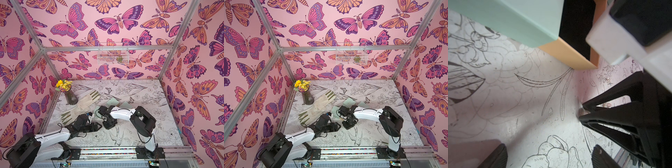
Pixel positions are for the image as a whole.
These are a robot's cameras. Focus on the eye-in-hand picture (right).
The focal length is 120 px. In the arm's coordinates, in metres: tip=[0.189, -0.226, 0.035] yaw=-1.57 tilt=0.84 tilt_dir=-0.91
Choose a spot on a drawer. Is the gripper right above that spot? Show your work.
Drawer: pixel (570, 55)
Spot straight below the gripper: (531, 139)
Gap right in the picture ~ 0.028 m
Gap up in the picture ~ 0.078 m
Picture right, in the arm's axes = (cos(yaw), sin(yaw)) = (cos(-1.57), sin(-1.57)) = (0.001, -1.000)
Picture up, in the arm's axes = (-sin(yaw), cos(yaw)) = (1.000, 0.001)
Move = gap right * picture right + gap up * picture up = 0.028 * (0.001, -1.000) + 0.078 * (1.000, 0.001) = (0.078, -0.028) m
New position = tip + move = (0.189, -0.226) + (0.078, -0.028) = (0.267, -0.254) m
Length of the move = sqrt(0.078**2 + (-0.028)**2) = 0.083 m
Lined up (within 0.02 m)? 0.083 >= 0.02, so no
